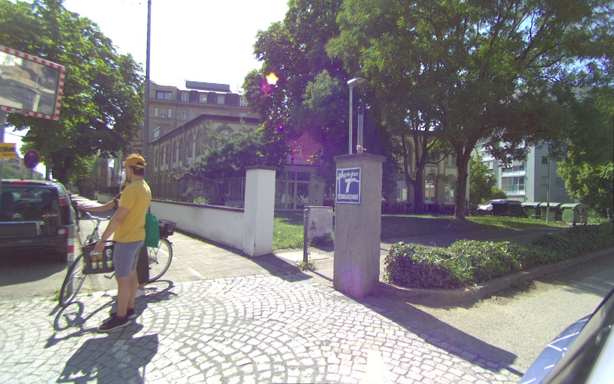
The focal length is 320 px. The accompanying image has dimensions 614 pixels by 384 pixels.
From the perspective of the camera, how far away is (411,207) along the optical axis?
27567 mm

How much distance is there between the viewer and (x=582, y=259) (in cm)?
737

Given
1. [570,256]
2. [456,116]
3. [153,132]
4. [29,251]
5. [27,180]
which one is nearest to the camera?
[29,251]

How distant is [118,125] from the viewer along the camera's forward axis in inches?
1011

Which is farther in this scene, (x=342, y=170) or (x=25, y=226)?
(x=25, y=226)

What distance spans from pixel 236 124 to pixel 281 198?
7.33 meters

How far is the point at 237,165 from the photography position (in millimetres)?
20443

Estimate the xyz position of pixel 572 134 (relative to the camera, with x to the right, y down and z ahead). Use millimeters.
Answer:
(8552, -1636, 10081)

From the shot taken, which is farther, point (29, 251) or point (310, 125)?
point (310, 125)

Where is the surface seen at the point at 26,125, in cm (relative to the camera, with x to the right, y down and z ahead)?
(-1159, -253, 1333)

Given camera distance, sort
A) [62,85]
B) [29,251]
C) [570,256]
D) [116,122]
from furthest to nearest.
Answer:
[116,122] → [570,256] → [29,251] → [62,85]

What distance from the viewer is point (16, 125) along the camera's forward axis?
12.5 meters

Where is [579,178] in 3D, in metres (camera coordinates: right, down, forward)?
(32.30, -1.10, 37.00)

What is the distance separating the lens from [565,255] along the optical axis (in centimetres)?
702

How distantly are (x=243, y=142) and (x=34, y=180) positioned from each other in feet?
47.9

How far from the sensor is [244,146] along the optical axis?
2032cm

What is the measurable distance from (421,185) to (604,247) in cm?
2124

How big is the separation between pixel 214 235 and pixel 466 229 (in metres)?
9.95

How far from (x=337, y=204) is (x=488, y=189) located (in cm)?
4673

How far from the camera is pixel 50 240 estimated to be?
5.95 meters

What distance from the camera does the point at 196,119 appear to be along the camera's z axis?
28.5m

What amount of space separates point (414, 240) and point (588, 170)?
37273mm

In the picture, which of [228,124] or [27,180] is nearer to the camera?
[27,180]
